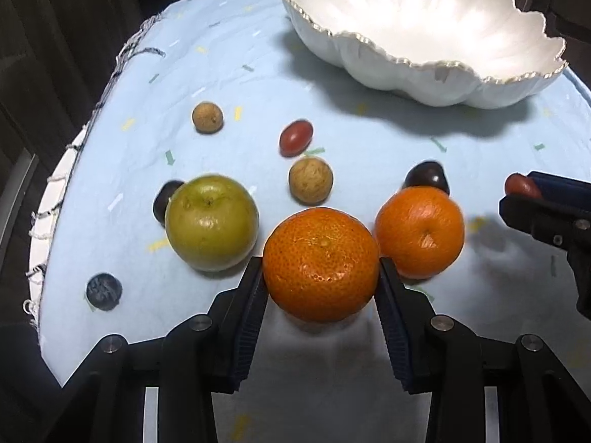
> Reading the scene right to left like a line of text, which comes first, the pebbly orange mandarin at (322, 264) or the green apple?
the pebbly orange mandarin
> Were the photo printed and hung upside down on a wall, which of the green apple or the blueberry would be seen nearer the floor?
the green apple
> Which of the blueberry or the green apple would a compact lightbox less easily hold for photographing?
the green apple
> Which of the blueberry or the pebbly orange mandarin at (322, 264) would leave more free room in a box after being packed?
the blueberry
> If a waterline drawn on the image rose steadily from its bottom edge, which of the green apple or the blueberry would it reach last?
the green apple
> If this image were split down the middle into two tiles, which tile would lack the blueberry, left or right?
right
